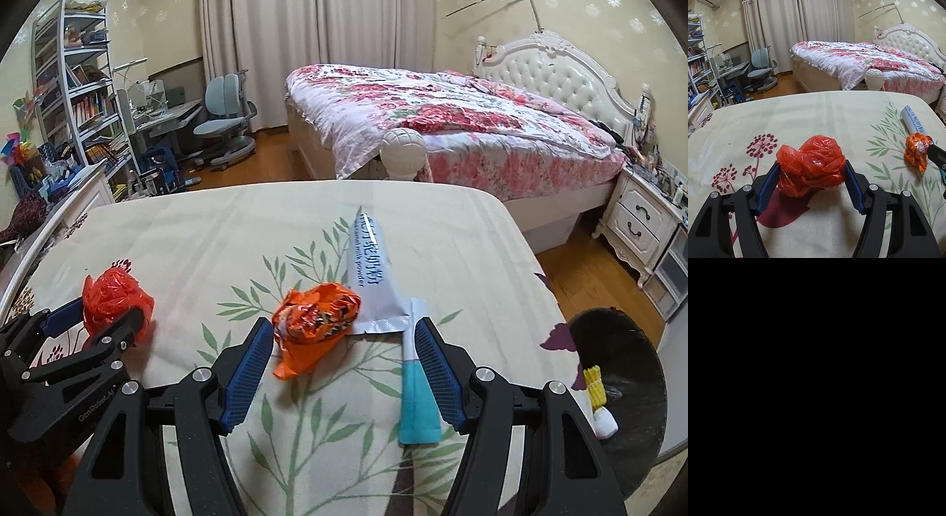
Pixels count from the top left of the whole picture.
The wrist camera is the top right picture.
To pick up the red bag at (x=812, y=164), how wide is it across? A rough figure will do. approximately 41 millimetres
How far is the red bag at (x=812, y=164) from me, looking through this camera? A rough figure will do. approximately 95 millimetres
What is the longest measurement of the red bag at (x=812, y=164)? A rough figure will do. approximately 60 millimetres
